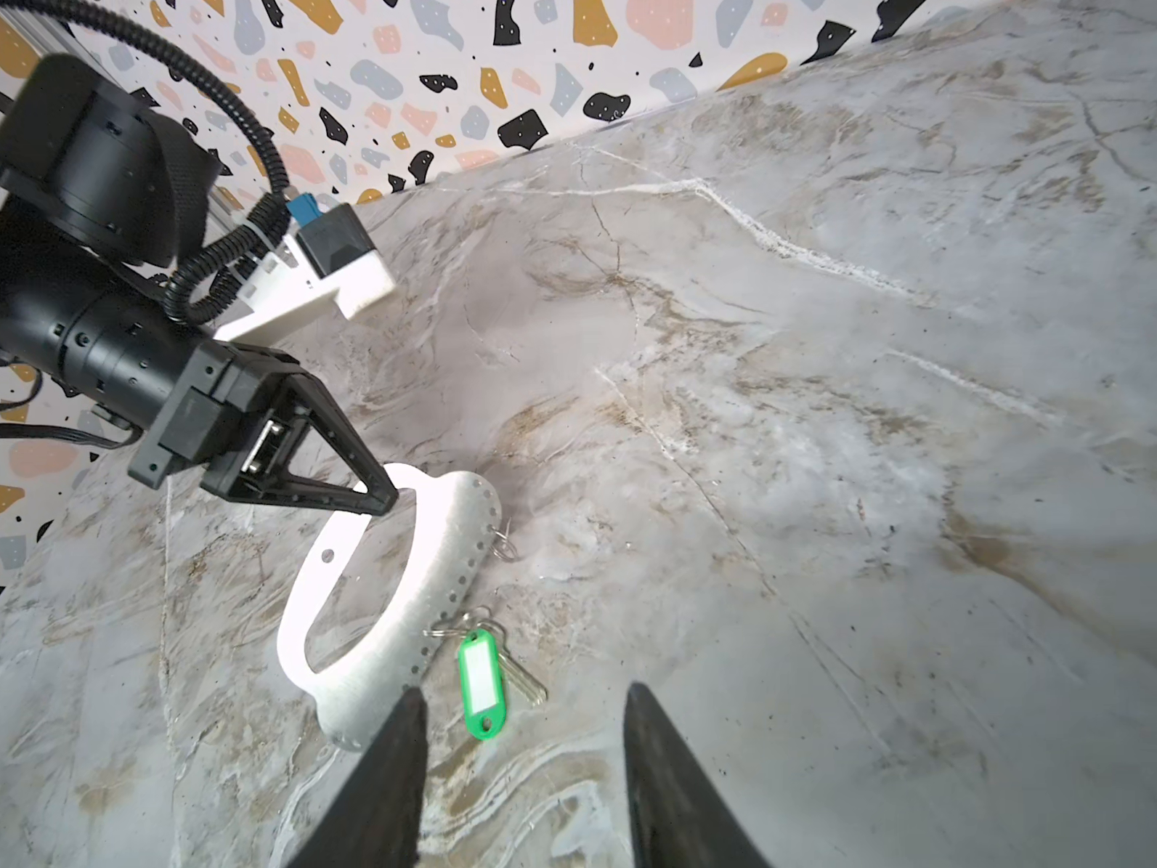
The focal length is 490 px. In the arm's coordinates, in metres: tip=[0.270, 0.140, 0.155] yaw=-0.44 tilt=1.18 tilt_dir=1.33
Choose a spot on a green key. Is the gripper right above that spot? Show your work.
Green key: pixel (484, 697)
Spot straight below the gripper: (676, 782)
Gap right in the image ≈ -0.087 m
Gap up in the image ≈ 0.034 m
Image right, in the arm's axes = (cos(yaw), sin(yaw)) = (cos(-0.44), sin(-0.44)) = (0.905, -0.426)
Image up, in the arm's axes = (-sin(yaw), cos(yaw)) = (0.426, 0.905)
Move = gap right × image right + gap up × image up = -0.087 × (0.905, -0.426) + 0.034 × (0.426, 0.905) = (-0.064, 0.068) m
New position = tip + move = (0.270, 0.140) + (-0.064, 0.068) = (0.206, 0.208) m
Distance to move = √((-0.064)² + 0.068²) = 0.093 m
Lined up (within 0.02 m)? 0.093 ≥ 0.02, so no
